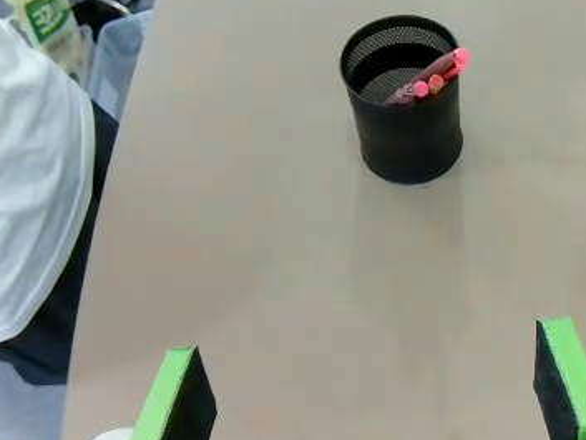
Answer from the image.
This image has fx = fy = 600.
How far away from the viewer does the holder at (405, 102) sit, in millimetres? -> 371 millimetres
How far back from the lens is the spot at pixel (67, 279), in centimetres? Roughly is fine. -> 68 centimetres
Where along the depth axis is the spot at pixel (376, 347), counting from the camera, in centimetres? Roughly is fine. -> 41 centimetres
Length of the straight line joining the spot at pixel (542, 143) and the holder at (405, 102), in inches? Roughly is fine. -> 6 inches
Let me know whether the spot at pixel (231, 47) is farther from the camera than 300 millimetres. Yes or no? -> Yes
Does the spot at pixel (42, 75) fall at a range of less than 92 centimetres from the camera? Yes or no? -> Yes
